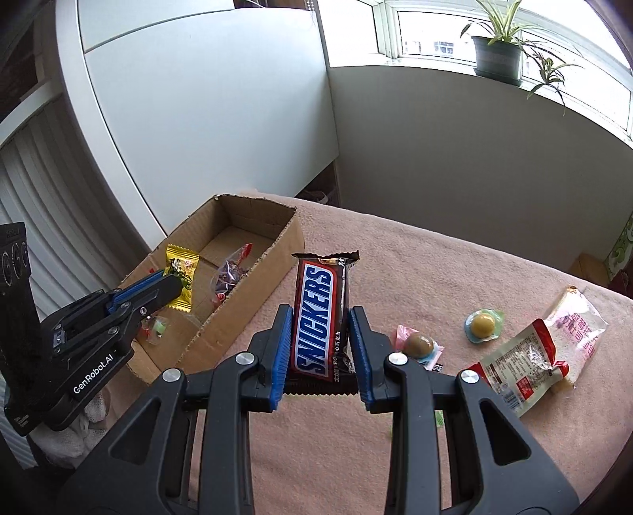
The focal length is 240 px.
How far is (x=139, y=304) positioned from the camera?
12.3cm

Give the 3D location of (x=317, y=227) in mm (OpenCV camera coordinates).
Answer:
(-1, -32, 355)

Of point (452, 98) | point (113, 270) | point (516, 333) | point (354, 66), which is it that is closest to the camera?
point (516, 333)

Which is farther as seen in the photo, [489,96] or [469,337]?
[489,96]

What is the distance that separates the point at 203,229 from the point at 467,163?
27.19 inches

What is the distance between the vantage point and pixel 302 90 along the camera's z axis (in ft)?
1.804

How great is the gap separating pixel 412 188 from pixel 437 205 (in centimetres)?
10.2

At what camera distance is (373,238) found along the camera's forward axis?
1.057 feet

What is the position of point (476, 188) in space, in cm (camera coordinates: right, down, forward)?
(48.2, -18.6, 61.1)

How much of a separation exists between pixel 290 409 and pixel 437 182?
2.382ft

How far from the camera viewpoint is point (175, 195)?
0.364 meters

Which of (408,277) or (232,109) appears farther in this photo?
(232,109)

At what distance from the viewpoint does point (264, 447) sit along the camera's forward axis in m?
0.161

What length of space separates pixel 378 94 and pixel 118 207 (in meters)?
0.688

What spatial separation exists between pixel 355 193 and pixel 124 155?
0.766m

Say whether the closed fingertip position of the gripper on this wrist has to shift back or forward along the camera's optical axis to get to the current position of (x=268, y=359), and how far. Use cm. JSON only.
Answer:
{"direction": "back", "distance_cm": 5.2}

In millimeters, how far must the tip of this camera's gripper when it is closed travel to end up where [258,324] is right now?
153

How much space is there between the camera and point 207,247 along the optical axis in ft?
1.179

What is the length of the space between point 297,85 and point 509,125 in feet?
1.891

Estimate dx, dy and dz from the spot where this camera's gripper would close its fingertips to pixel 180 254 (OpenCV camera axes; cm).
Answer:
(-10.6, -3.3, 3.6)

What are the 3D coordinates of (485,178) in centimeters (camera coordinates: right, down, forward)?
(49.2, -21.1, 57.2)

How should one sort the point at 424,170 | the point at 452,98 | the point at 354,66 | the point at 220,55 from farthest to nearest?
the point at 424,170, the point at 354,66, the point at 452,98, the point at 220,55

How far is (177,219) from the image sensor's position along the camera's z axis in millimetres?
380

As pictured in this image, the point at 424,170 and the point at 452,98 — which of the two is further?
the point at 424,170

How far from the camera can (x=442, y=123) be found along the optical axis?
545 mm

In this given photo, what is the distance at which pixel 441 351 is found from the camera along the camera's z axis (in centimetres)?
20.1

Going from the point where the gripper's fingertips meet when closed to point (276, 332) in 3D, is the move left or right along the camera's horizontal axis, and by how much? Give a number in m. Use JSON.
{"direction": "left", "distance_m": 0.018}
